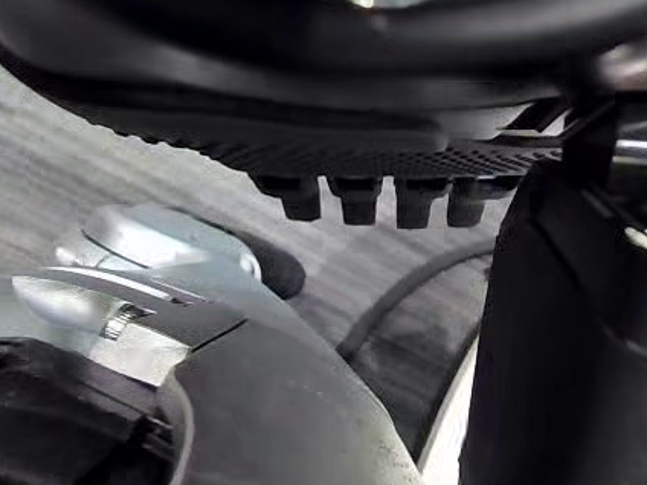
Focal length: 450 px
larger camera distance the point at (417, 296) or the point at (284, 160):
the point at (417, 296)
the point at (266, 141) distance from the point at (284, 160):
1.1 centimetres
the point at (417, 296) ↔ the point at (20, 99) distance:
54.0 centimetres
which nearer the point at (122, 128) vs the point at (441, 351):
the point at (122, 128)
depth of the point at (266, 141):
7.0 centimetres
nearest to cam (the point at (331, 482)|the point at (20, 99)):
the point at (331, 482)
